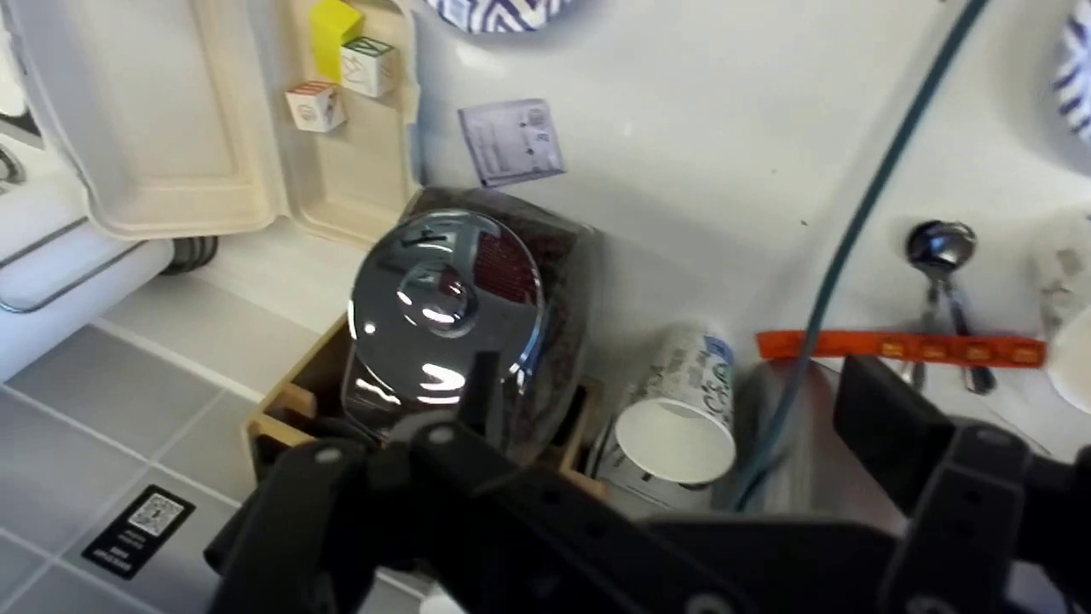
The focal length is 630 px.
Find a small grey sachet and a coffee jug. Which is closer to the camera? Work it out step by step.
Small grey sachet: pixel (511, 142), depth: about 49.0 cm
Coffee jug: pixel (445, 293), depth: about 41.0 cm
Comparison: 41.0 < 49.0
Closer: coffee jug
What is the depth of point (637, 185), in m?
0.479
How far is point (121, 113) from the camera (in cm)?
52.7
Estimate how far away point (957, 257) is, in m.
0.408
